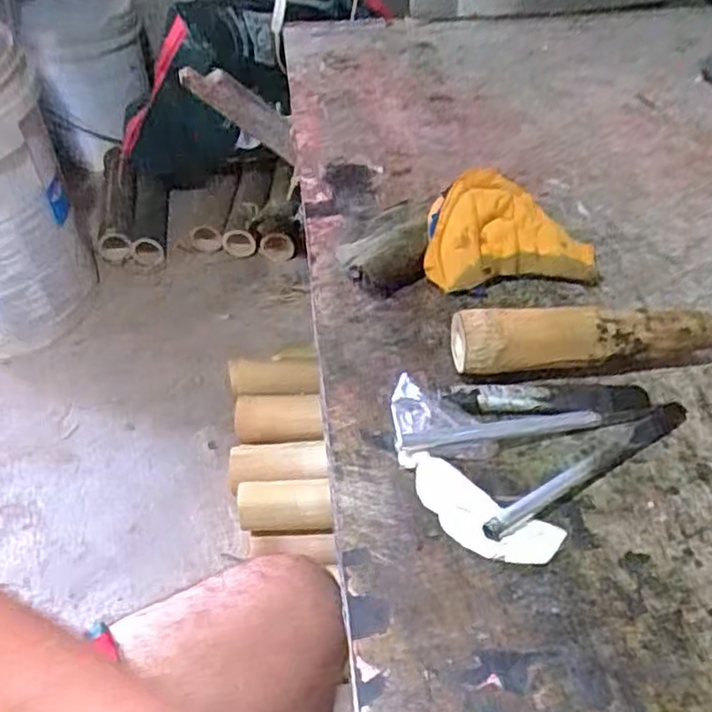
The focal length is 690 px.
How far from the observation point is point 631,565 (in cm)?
42.5

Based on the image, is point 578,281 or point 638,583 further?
point 578,281

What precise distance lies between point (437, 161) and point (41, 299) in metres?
0.828

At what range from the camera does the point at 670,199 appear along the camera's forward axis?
0.734 m

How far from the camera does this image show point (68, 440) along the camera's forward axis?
46.81 inches

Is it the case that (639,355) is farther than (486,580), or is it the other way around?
(639,355)

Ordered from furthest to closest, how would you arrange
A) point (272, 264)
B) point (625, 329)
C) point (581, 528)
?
point (272, 264), point (625, 329), point (581, 528)

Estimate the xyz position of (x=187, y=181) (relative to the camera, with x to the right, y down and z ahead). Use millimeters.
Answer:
(-422, -433, 1762)

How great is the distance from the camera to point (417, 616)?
0.401 meters

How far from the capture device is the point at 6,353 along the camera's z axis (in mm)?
1315

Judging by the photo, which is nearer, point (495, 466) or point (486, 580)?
point (486, 580)

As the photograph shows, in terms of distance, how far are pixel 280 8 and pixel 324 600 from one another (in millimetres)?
969

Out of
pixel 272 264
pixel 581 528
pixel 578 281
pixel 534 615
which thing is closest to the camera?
pixel 534 615

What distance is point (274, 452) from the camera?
1021 millimetres

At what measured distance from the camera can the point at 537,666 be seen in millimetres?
380

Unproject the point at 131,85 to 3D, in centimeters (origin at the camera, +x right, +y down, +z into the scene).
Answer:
(-53.7, -64.1, 169.5)

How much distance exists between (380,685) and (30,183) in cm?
106.3

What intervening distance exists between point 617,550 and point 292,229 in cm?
119.9

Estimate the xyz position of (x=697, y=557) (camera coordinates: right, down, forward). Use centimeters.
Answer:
(21.3, 12.6, 43.0)

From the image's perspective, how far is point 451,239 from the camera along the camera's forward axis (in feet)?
2.031

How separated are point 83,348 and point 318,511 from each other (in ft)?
2.169

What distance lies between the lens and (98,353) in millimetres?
1343

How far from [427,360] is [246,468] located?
1.730 ft
